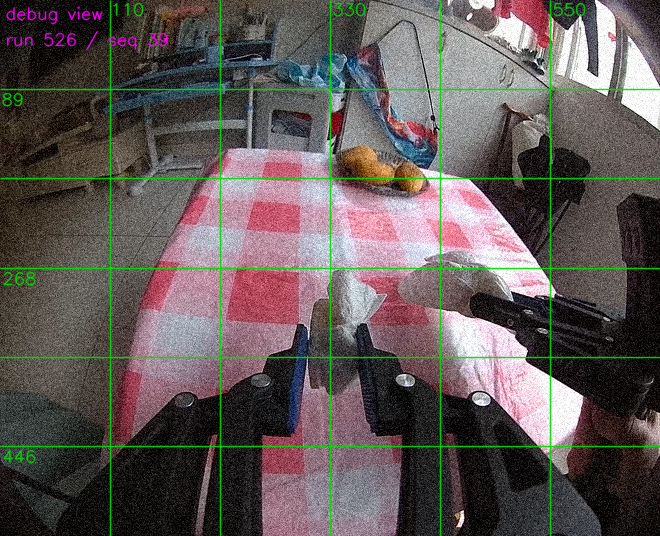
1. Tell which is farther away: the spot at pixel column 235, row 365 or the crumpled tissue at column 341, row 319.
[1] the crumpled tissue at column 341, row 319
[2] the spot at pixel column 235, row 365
2
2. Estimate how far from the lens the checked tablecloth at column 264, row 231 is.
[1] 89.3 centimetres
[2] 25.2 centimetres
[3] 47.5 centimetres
2
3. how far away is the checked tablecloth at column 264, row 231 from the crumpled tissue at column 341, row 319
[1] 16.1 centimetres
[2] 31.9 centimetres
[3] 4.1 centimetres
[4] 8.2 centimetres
1
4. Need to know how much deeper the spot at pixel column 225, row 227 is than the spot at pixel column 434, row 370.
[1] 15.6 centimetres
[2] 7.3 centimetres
2
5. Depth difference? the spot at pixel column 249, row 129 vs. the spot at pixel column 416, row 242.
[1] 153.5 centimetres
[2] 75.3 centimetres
2
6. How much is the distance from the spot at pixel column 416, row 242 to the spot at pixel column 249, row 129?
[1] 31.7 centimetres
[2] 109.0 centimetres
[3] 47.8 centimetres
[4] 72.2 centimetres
2
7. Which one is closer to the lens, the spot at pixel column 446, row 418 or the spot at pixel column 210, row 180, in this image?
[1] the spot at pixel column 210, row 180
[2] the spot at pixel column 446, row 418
2
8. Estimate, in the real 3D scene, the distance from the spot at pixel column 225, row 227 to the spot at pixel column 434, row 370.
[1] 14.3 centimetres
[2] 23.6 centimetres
2
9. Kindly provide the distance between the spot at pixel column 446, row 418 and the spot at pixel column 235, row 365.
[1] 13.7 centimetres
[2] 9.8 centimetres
1
